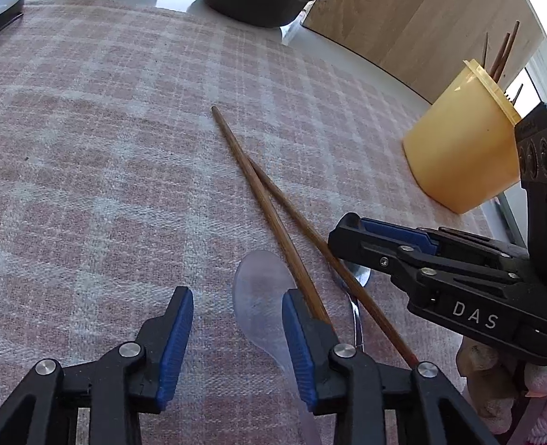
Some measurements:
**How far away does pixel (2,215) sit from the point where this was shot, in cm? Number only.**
9.3

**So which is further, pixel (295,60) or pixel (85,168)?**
pixel (295,60)

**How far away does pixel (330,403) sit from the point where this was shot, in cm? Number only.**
6.6

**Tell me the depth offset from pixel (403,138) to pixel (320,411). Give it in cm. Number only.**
-25.5

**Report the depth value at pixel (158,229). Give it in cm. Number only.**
13.4

